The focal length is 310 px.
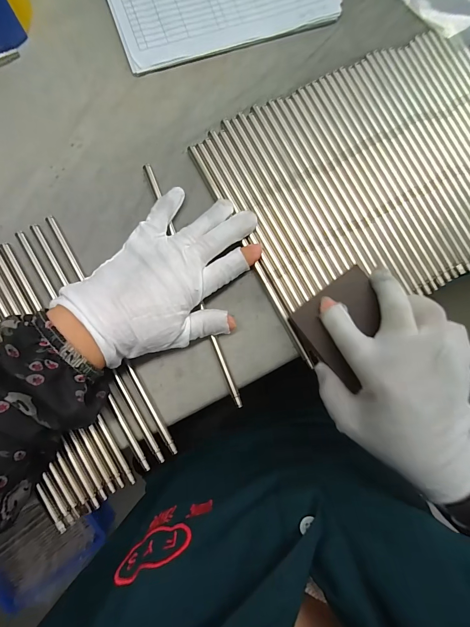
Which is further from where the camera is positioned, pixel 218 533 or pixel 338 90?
pixel 338 90

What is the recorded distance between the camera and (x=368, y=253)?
0.284 meters

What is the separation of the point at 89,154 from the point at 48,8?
0.160 meters

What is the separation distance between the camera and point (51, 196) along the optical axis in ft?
0.920

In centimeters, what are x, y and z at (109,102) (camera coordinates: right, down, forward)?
(-11.7, -19.6, 29.3)

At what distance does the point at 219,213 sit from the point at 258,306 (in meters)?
0.088

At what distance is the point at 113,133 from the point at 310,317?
24.3 centimetres

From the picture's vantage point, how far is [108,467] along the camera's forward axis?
0.837ft

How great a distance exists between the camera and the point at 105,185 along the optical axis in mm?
283

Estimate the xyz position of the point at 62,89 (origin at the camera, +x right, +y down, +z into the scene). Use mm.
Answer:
(-161, -209, 292)

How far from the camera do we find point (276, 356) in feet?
0.917

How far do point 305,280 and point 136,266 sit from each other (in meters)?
0.144

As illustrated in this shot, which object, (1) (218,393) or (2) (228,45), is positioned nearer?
(1) (218,393)

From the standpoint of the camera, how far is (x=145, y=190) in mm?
288

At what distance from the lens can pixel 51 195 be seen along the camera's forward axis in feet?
0.919

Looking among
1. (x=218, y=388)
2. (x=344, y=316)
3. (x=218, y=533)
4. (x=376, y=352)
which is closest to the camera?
(x=218, y=533)

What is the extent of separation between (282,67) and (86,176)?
0.215m

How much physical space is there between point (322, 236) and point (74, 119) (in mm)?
251

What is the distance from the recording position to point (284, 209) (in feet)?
0.941

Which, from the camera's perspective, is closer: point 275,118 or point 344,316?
point 344,316

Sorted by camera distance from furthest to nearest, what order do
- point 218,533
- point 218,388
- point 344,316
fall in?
1. point 218,388
2. point 344,316
3. point 218,533

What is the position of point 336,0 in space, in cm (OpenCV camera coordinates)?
(10.3, -31.7, 31.8)

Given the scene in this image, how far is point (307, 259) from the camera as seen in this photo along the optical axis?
0.928 ft
